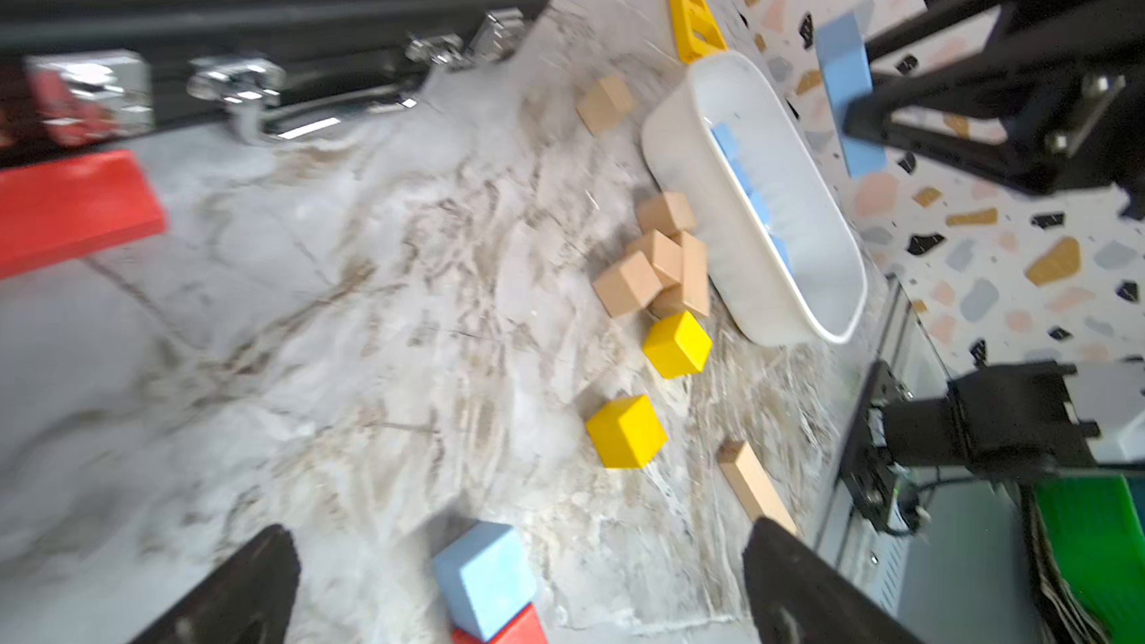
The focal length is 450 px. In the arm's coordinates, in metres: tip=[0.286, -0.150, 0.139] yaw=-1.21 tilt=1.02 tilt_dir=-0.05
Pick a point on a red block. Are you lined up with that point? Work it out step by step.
Red block: at (0, 224)
Where the gripper would land if lowered vertically: (360, 526)
Offset right in the picture ~ -0.135 m
Offset up in the picture ~ 0.087 m
Picture right, in the arm's axes = (cos(yaw), sin(yaw)) = (cos(-1.21), sin(-1.21)) = (0.353, -0.936)
Picture up, in the arm's axes = (-sin(yaw), cos(yaw)) = (0.936, 0.353)
Move = offset right * picture right + offset up * picture up = -0.135 * (0.353, -0.936) + 0.087 * (0.936, 0.353) = (0.034, 0.157) m
Goal = tip + move = (0.286, -0.150) + (0.034, 0.157) = (0.320, 0.007) m
Distance to move = sqrt(0.034**2 + 0.157**2) = 0.161 m
Lined up (within 0.02 m)? 0.161 >= 0.02, so no
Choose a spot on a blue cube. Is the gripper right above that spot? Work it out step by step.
Blue cube: at (481, 566)
Where the gripper would land if lowered vertically: (360, 526)
Offset right in the picture ~ 0.044 m
Offset up in the picture ~ -0.014 m
Picture right, in the arm's axes = (cos(yaw), sin(yaw)) = (cos(-1.21), sin(-1.21)) = (0.353, -0.936)
Picture up, in the arm's axes = (-sin(yaw), cos(yaw)) = (0.936, 0.353)
Move = offset right * picture right + offset up * picture up = 0.044 * (0.353, -0.936) + (-0.014) * (0.936, 0.353) = (0.002, -0.046) m
Goal = tip + move = (0.286, -0.150) + (0.002, -0.046) = (0.288, -0.196) m
Distance to move = sqrt(0.002**2 + (-0.046)**2) = 0.046 m
Lined up (within 0.02 m)? 0.046 >= 0.02, so no
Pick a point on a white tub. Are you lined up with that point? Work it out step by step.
White tub: at (783, 308)
Where the gripper would land if lowered vertically: (360, 526)
Offset right in the picture ~ 0.290 m
Offset up in the picture ~ 0.137 m
Picture right, in the arm's axes = (cos(yaw), sin(yaw)) = (cos(-1.21), sin(-1.21)) = (0.353, -0.936)
Picture up, in the arm's axes = (-sin(yaw), cos(yaw)) = (0.936, 0.353)
Move = offset right * picture right + offset up * picture up = 0.290 * (0.353, -0.936) + 0.137 * (0.936, 0.353) = (0.231, -0.223) m
Goal = tip + move = (0.286, -0.150) + (0.231, -0.223) = (0.517, -0.373) m
Distance to move = sqrt(0.231**2 + (-0.223)**2) = 0.321 m
Lined up (within 0.02 m)? 0.321 >= 0.02, so no
